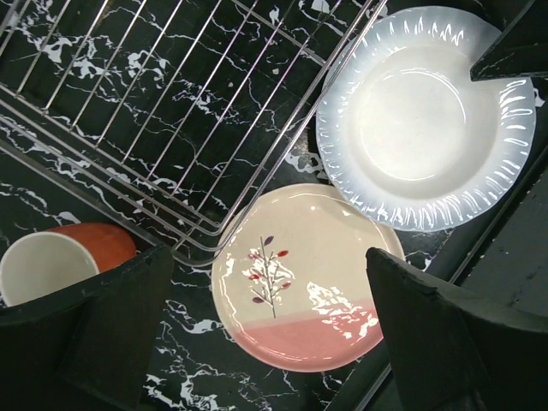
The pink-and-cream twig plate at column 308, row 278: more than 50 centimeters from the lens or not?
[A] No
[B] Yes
A
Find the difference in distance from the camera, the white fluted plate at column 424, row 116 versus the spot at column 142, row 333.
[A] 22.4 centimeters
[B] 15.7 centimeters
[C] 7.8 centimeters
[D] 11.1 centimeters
A
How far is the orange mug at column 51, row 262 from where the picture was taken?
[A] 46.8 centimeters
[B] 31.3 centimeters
B
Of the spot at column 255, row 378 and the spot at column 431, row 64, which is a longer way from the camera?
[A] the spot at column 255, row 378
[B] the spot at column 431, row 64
A
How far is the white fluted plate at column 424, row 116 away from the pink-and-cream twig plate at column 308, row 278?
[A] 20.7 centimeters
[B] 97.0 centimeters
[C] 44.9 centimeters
A
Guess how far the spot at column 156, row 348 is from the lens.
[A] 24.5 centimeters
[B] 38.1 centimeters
B
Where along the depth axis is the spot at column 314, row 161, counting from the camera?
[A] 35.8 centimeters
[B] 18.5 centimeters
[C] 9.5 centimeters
A
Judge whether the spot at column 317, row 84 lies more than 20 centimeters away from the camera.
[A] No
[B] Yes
B
